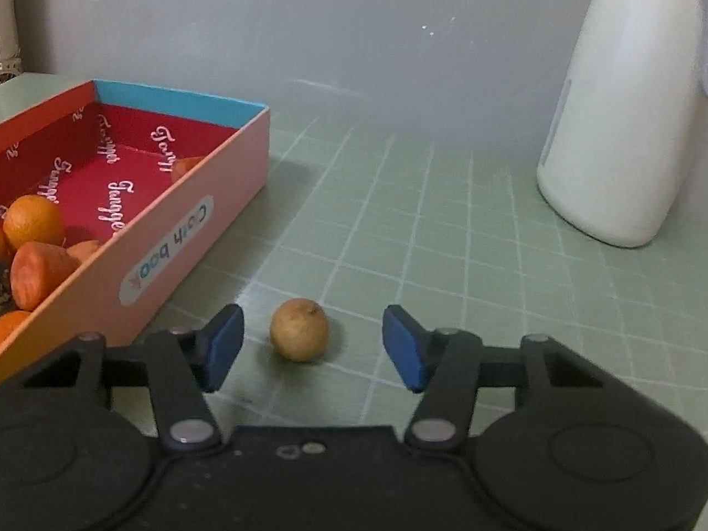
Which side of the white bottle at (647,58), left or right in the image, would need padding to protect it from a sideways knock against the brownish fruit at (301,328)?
left
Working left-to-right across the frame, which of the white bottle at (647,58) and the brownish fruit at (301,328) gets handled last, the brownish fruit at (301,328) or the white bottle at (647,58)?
the white bottle
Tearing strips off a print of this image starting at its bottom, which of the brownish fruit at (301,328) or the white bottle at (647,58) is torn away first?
the brownish fruit
